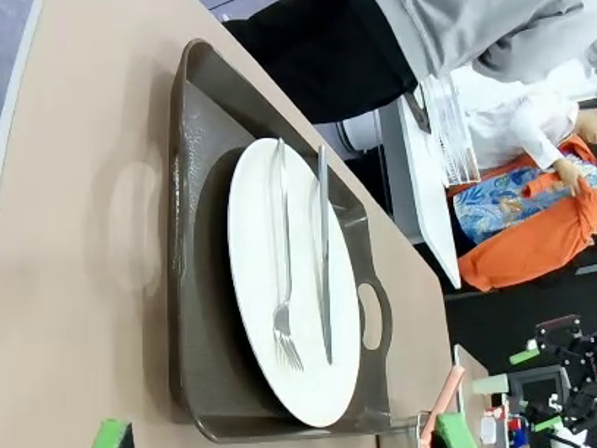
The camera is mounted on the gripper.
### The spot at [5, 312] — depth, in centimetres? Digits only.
21.2

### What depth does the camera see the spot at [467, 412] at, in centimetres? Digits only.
206.0

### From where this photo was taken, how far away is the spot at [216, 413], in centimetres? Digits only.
33.0

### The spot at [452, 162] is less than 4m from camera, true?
yes

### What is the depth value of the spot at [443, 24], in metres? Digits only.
0.999

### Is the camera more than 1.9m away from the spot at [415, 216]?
no

